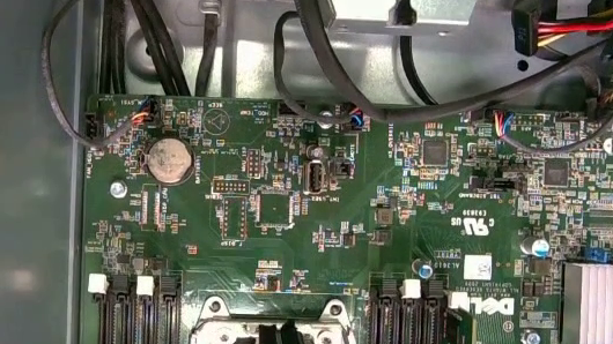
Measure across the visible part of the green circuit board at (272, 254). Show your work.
True size ≈ 22.5 cm
Opposite edges: (83, 240), (562, 277)
Apparent size = √((562 - 83)² + (277 - 240)²) = 480 px
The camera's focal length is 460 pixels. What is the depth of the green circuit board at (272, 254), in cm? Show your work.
Distance = focal length · true size / apparent size = 460 · 22.5 / 480 = 21.6 cm
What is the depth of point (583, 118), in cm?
21.4
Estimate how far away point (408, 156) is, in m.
0.21
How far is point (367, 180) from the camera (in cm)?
21.3
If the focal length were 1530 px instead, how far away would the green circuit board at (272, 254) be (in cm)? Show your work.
Distance = focal length · true size / apparent size = 1530 · 22.5 / 480 = 71.7 cm
